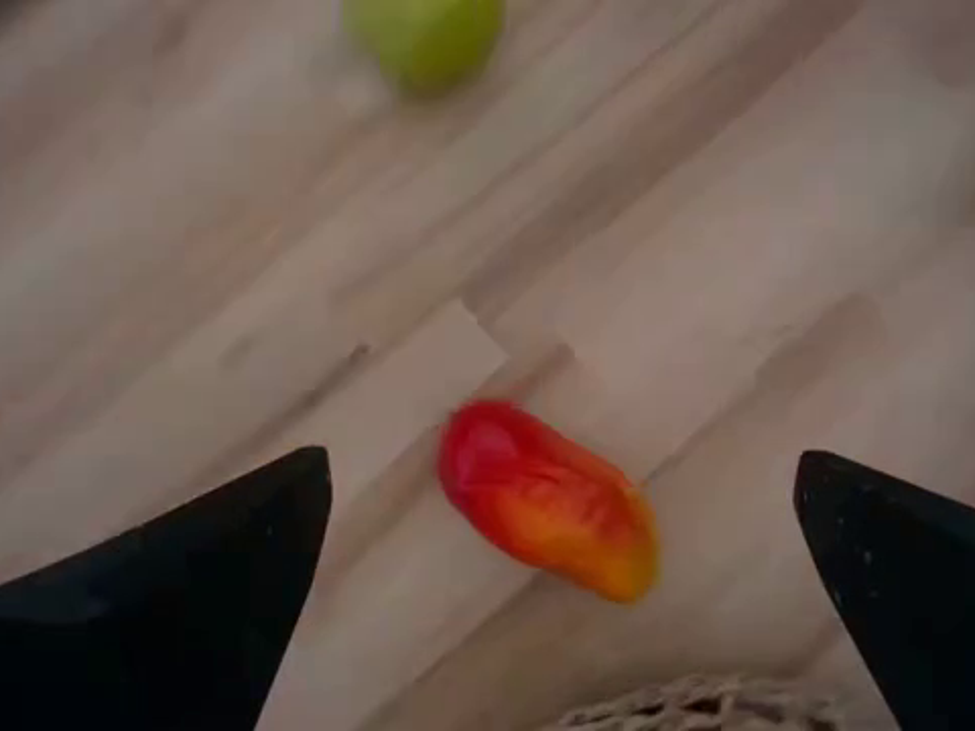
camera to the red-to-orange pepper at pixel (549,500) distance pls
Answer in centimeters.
28.6 centimeters
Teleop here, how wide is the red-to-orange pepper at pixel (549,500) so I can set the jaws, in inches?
2.3 inches
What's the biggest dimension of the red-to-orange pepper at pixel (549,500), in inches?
4.6 inches
